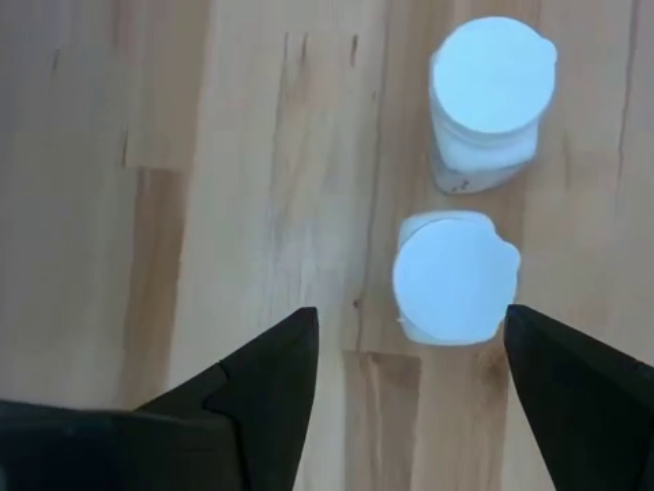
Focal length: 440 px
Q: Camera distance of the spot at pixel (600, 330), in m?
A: 0.197 m
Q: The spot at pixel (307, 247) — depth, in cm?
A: 22.6 cm
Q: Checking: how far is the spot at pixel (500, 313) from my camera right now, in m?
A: 0.127 m
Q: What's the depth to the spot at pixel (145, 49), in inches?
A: 9.8 in
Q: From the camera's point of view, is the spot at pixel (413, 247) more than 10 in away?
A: no
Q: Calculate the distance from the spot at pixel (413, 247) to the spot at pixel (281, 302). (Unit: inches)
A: 4.3 in
